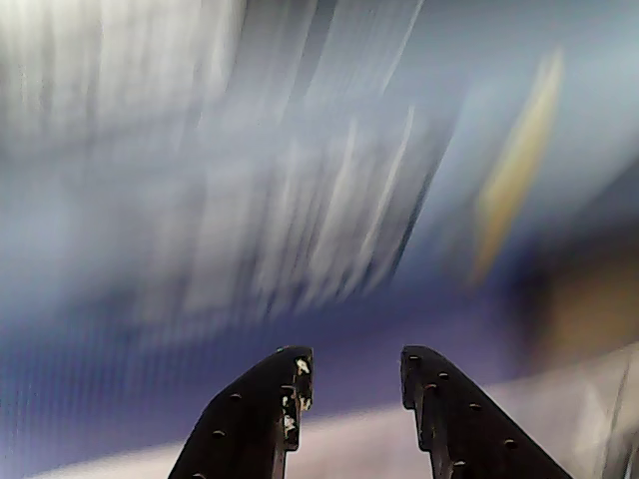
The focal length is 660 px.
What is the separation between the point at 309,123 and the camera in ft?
0.64

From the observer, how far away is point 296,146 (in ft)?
0.65

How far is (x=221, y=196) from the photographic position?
0.660 ft

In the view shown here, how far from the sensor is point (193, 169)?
0.19 metres

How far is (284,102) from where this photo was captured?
0.618ft

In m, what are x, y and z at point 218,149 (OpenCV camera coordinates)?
(-0.037, -0.026, 0.192)

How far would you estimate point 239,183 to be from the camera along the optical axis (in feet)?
0.66

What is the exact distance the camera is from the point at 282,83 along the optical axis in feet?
0.60

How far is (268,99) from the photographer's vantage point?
0.612ft

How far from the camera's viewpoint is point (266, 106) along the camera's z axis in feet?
0.62
